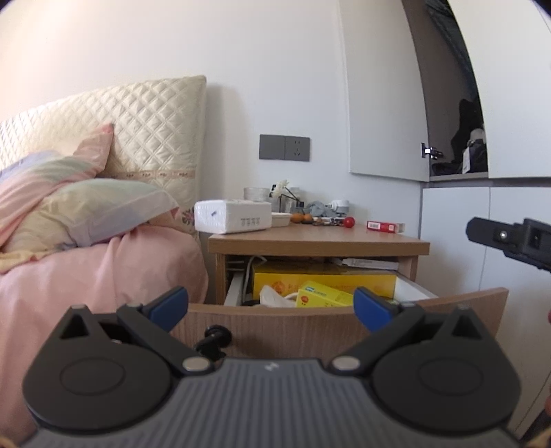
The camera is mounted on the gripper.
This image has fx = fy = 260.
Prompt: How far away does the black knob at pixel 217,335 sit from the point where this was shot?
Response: 19.0 centimetres

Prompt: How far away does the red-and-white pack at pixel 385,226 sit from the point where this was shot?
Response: 57.0 centimetres

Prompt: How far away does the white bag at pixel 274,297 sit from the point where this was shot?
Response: 37.2 centimetres

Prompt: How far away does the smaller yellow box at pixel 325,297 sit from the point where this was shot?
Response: 33.7 centimetres

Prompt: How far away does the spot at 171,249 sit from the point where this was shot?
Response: 49.0 centimetres

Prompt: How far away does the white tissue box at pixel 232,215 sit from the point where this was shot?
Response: 44.4 centimetres

